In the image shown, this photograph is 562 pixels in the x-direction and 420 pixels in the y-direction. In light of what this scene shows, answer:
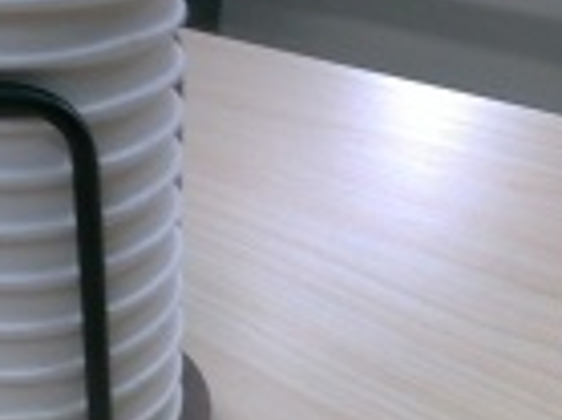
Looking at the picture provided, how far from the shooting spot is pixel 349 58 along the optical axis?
1748 millimetres

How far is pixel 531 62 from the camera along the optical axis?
1.558 metres

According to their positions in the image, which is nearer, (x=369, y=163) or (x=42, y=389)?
(x=42, y=389)

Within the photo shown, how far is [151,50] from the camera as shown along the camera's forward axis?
0.673ft

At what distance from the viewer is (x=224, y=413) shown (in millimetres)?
288

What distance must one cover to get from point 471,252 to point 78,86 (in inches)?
9.53

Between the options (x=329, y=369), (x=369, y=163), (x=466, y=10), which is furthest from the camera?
(x=466, y=10)

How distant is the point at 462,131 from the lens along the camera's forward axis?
51.6 centimetres

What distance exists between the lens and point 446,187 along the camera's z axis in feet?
1.479

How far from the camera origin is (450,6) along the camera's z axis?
160.1cm

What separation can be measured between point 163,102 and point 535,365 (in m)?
0.176

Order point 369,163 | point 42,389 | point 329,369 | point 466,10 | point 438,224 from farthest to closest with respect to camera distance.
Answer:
point 466,10
point 369,163
point 438,224
point 329,369
point 42,389

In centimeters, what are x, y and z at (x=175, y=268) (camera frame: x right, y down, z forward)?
(-3.0, 1.6, 24.5)

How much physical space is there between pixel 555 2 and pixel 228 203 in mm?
1230

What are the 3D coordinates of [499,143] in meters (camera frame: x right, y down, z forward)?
(0.119, -0.038, 0.503)

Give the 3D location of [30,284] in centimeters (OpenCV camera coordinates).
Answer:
(-5.9, 1.8, 20.4)

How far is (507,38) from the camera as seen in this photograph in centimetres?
156.5

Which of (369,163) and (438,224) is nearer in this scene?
(438,224)

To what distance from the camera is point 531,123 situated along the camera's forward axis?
0.532 meters

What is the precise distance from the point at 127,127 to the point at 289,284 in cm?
16.8

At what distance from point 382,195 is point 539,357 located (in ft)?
0.440

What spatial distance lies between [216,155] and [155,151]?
0.844ft

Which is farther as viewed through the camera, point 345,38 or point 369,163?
point 345,38
